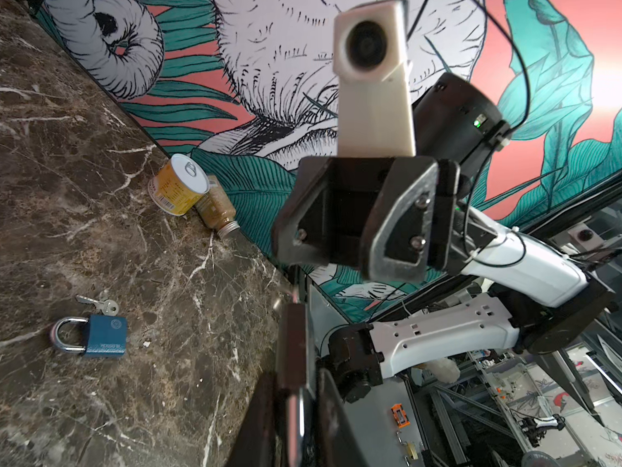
To pan the camera from the jar toward the key at (108, 307), which way should it turn, right or left?
a) left
b) right
Answer: a
If an ultrasonic sensor beside the lens pinged both, which echo would return last: the jar or the key at (108, 307)?
a) the jar
b) the key
Answer: a
Would a person facing the camera see the key at (108, 307) to the left of the jar?
a) no
b) yes
Answer: a
Moving your eyes downward from the top of the picture, which do you hit first: the jar or the key at (108, 307)?
a) the key
b) the jar
Answer: b
